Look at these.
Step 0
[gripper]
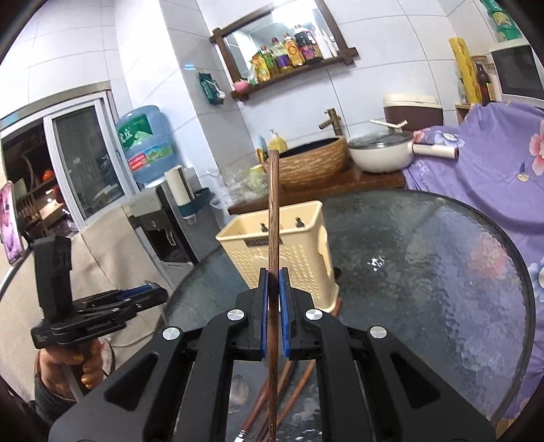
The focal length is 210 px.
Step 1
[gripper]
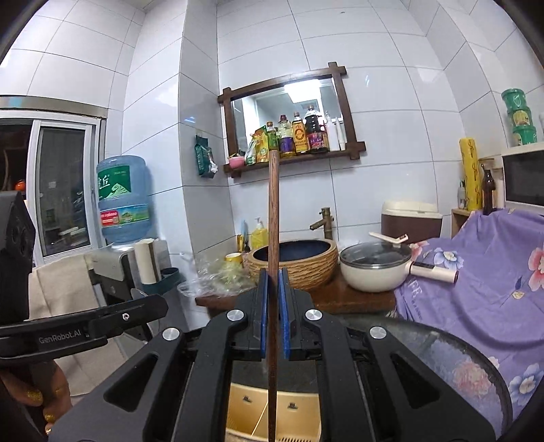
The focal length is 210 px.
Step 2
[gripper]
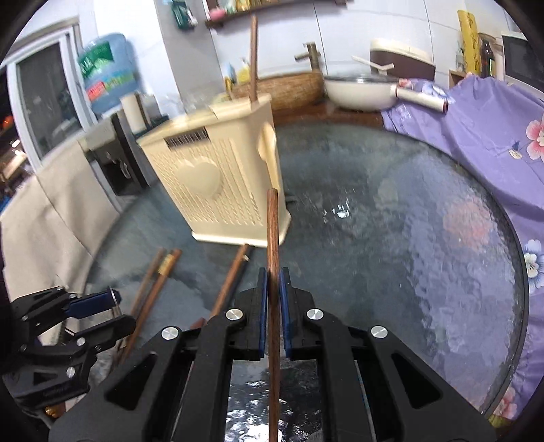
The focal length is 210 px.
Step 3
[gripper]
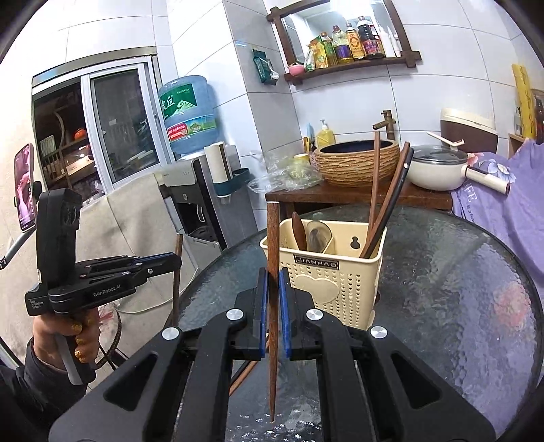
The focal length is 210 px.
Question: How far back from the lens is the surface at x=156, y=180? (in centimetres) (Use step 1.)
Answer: 88.3

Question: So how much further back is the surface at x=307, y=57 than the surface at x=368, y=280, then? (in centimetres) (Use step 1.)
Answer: 34.9

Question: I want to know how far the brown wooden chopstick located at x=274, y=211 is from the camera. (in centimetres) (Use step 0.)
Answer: 15.5

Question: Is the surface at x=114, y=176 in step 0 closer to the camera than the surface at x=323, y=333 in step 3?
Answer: No.

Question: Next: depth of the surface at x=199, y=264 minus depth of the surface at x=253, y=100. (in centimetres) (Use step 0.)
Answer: -55.2

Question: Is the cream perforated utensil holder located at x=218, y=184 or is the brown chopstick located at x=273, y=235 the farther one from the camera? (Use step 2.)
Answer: cream perforated utensil holder

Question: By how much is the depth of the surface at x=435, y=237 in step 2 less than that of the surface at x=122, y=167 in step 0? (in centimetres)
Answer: 78.7

